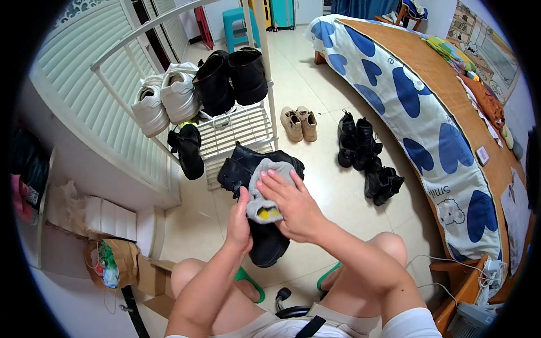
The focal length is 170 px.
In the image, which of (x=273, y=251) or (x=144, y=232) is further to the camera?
(x=144, y=232)

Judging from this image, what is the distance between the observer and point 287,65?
1.330 metres

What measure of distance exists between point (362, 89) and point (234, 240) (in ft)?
3.421

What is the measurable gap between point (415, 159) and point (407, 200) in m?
0.234

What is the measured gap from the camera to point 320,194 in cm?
81.4

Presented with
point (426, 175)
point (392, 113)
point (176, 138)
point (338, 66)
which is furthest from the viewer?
point (338, 66)

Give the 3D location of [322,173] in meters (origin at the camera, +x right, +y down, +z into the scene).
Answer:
(0.235, 0.018, 0.851)

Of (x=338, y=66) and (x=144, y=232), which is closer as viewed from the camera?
(x=144, y=232)

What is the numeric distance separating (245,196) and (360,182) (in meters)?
0.704

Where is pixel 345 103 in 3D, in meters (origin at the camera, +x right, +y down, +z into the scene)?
(0.454, -0.438, 1.008)

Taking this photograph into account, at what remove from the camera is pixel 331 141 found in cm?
91.6

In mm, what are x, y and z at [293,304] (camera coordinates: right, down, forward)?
(81, 601, 605)

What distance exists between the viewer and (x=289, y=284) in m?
0.662

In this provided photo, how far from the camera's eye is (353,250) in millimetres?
262

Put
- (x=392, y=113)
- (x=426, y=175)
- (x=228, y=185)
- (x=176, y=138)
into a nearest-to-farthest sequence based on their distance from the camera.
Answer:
(x=228, y=185) < (x=176, y=138) < (x=426, y=175) < (x=392, y=113)

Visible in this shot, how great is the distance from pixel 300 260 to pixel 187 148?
0.646 meters

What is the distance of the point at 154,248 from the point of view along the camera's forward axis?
659mm

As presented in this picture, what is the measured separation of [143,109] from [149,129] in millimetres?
65

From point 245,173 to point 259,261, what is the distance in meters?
0.190

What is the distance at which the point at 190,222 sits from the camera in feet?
2.533

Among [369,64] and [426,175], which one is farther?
[369,64]

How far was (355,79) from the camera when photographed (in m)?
0.882

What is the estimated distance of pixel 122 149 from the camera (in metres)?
0.459
